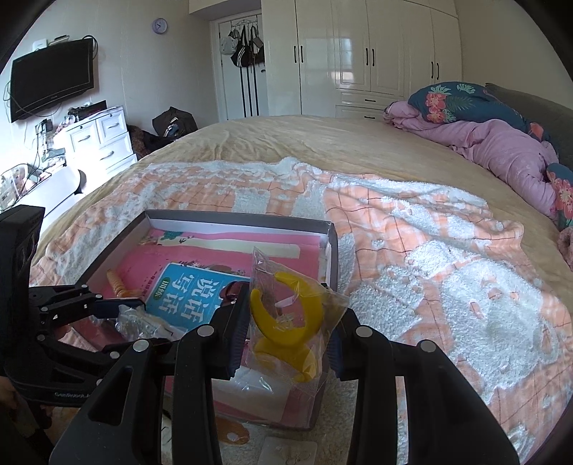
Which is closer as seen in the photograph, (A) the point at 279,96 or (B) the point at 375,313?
(B) the point at 375,313

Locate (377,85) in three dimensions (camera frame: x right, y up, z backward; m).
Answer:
(1.035, 1.671, -1.872)

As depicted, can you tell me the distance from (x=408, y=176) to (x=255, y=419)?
22.46 inches

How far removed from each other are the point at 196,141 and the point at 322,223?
0.88 m

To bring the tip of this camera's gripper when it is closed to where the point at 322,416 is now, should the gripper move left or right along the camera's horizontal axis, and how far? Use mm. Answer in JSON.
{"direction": "right", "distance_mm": 28}

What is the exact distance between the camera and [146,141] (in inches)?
55.37

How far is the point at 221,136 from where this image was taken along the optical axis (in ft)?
3.06

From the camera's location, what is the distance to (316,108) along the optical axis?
222.8cm

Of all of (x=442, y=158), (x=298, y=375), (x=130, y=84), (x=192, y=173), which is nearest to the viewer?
(x=298, y=375)

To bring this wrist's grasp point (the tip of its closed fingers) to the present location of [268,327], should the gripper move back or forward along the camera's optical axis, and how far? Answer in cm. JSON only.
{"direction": "back", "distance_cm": 3.5}

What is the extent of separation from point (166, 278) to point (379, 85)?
8.715 feet

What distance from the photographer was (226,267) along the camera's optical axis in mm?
258

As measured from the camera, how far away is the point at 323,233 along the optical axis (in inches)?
10.78

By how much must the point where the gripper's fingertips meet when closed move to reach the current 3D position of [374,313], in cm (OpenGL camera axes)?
(8.7, -4.1, -6.4)

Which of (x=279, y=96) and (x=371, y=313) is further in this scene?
(x=279, y=96)

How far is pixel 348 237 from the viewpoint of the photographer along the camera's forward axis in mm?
284

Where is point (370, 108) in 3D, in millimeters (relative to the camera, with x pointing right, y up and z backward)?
(976, 1444, -2055)

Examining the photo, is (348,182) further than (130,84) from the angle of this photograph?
No

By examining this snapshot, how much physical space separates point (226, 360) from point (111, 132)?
5.777ft

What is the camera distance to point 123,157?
123.5cm

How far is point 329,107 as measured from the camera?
218.6 cm

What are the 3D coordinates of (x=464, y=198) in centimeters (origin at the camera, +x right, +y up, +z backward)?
(40.8, 8.3, -37.1)

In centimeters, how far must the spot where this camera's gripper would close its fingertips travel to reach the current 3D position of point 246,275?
12.5

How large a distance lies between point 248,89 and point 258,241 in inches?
129.80

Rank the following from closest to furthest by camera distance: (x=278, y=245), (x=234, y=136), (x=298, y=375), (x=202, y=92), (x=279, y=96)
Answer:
(x=298, y=375) → (x=278, y=245) → (x=234, y=136) → (x=279, y=96) → (x=202, y=92)

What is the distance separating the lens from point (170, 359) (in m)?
0.06

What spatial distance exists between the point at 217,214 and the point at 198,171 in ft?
1.03
